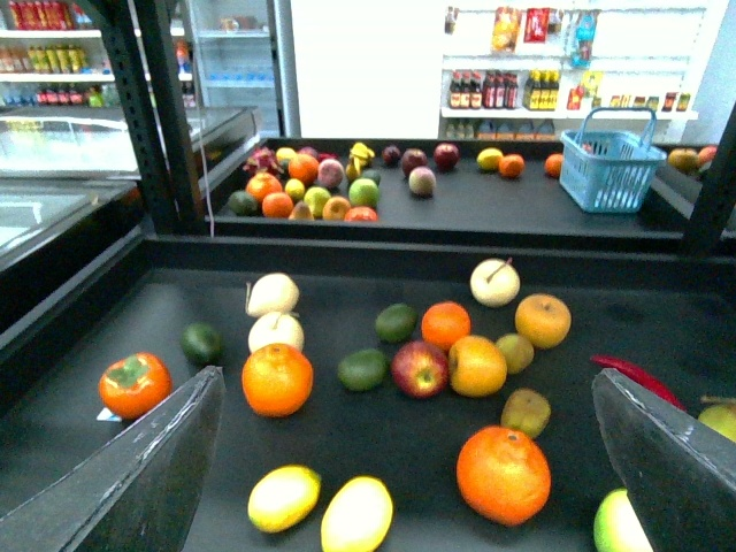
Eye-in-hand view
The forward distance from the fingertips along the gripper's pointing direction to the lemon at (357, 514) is 20.4cm.
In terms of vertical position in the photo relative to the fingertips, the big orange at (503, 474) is further down.
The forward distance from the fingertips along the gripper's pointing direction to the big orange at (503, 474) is 23.5cm.
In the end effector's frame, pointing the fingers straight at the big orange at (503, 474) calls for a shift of 13.2cm to the right and 34.1cm down.
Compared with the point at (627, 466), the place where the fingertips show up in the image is higher.
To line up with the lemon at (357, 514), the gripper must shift left.
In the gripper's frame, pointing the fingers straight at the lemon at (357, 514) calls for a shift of 2.0cm to the left and 36.4cm down.
